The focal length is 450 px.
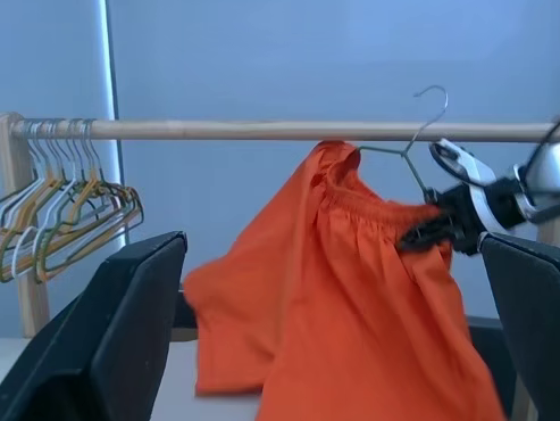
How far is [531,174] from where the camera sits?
1.342 ft

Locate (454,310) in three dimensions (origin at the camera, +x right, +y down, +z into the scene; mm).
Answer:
(180, 103, 457)

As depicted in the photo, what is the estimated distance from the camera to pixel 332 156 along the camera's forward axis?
0.590 meters

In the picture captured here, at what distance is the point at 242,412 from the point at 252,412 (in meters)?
0.011

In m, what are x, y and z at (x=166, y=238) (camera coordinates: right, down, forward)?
(-0.024, 0.006, 0.097)

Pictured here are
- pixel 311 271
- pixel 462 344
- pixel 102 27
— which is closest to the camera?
pixel 462 344

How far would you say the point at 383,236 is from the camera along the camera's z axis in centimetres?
51.1

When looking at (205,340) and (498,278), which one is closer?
(498,278)

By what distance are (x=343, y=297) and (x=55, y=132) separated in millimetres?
433

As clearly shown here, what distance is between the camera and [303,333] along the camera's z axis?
527 millimetres

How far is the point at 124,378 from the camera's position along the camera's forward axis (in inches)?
2.72

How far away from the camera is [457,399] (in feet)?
1.430

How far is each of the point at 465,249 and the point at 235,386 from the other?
0.977 ft

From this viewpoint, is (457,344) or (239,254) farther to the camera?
(239,254)

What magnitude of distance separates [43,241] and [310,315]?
1.072 ft

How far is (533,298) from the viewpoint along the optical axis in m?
0.082

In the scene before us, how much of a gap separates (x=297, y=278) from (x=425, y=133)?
9.05 inches

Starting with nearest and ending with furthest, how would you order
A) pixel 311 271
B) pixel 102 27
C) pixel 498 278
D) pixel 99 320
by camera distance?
pixel 99 320
pixel 498 278
pixel 311 271
pixel 102 27

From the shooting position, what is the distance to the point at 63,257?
0.589m

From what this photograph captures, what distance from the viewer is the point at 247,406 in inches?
19.44

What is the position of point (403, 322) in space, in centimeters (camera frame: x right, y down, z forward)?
(13.3, 12.1, 47.9)

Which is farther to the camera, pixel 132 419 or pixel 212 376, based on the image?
pixel 212 376

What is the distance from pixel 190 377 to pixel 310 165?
1.006 ft
